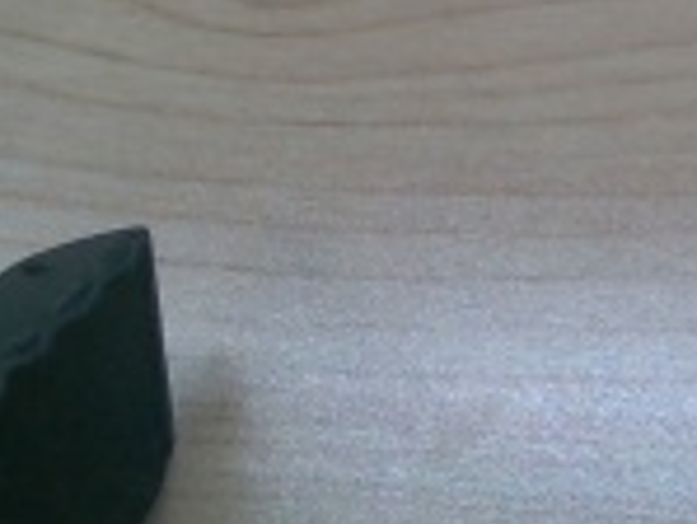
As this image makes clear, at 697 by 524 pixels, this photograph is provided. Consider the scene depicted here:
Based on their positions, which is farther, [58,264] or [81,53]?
[81,53]

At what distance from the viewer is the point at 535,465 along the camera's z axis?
0.331 feet

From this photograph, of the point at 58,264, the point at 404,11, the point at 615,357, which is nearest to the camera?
the point at 58,264

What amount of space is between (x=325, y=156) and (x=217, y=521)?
4.2cm

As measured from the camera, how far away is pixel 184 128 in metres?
0.124

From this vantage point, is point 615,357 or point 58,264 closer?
point 58,264

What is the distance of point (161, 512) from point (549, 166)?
55 mm

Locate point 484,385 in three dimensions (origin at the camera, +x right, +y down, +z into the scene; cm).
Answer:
(1.4, 1.3, 10.5)

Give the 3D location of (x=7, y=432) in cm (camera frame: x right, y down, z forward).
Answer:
(-2.0, 1.0, 6.5)

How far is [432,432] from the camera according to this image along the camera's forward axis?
0.104m

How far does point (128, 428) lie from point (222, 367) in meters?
0.030

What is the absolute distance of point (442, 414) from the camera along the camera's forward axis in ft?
0.344

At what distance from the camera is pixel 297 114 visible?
0.123 metres

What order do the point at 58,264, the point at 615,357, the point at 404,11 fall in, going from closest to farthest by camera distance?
the point at 58,264
the point at 615,357
the point at 404,11

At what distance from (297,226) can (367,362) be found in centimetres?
1.8

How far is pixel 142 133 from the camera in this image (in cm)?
12.5

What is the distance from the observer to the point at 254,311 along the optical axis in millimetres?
113

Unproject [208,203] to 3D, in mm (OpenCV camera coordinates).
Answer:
(-15, -7, 120)

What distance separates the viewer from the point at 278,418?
0.107 meters

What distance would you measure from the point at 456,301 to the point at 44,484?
0.051 m

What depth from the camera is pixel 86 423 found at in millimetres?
74

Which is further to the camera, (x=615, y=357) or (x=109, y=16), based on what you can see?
(x=109, y=16)
